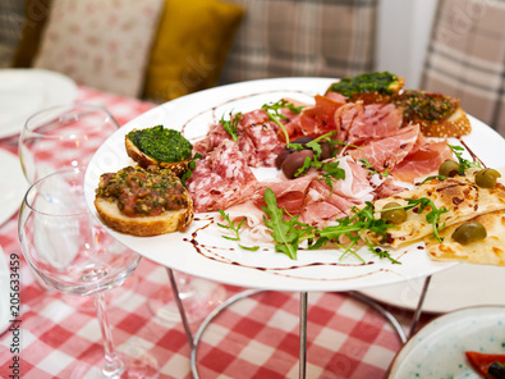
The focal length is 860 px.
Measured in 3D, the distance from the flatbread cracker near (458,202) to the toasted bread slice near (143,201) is 0.236 m.
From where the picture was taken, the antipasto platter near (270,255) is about 0.607 m away.
